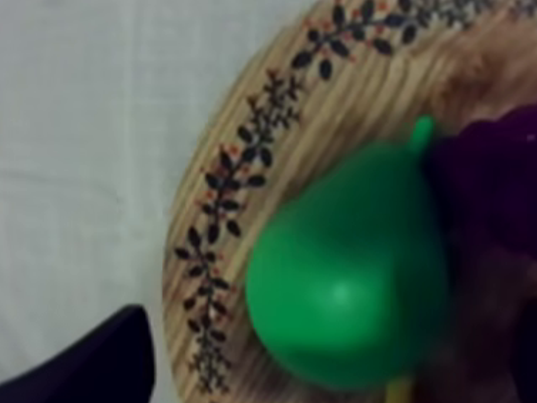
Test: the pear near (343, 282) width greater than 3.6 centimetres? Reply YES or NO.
YES.
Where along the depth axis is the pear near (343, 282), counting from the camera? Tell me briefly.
It's 16.4 centimetres away.
